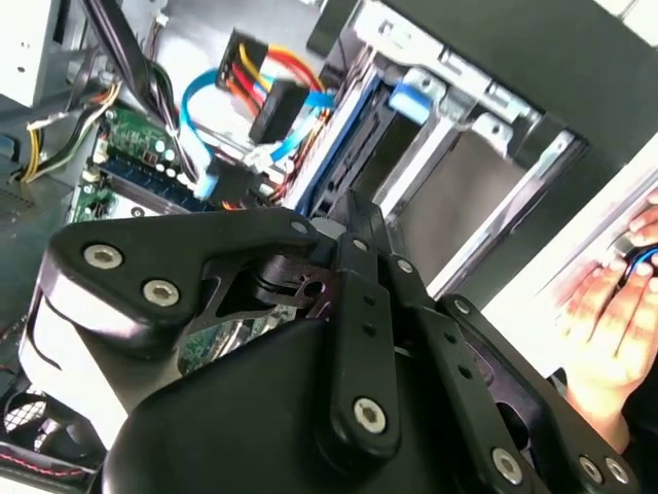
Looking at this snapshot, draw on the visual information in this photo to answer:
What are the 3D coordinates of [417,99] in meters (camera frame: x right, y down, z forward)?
(0.036, -0.058, 0.162)

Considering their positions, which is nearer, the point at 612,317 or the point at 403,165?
the point at 403,165

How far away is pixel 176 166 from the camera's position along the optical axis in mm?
326

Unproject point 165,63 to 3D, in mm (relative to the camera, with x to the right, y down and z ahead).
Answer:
(-125, -139, 310)

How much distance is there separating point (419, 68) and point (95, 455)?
0.376m

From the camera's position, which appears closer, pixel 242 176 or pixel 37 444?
pixel 242 176

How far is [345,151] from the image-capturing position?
187 millimetres

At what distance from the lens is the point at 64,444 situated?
1.070 feet

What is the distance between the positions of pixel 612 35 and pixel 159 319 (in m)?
0.166

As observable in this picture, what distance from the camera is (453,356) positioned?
88mm

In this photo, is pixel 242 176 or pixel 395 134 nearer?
pixel 242 176

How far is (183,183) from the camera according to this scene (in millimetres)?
328

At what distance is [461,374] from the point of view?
0.274ft

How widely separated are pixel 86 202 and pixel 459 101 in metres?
0.324

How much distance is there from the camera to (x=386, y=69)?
0.169 metres

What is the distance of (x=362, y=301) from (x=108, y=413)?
5.2 centimetres

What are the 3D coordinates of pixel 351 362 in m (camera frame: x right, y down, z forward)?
(0.004, 0.021, 0.071)

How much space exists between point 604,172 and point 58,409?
41.0 cm

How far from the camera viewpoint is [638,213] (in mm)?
356

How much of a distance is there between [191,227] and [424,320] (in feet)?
0.192

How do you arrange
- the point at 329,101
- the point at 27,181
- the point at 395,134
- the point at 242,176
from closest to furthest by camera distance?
the point at 242,176
the point at 395,134
the point at 329,101
the point at 27,181

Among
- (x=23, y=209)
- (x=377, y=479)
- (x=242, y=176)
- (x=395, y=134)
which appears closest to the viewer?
(x=377, y=479)

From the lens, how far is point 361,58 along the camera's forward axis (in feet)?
0.828
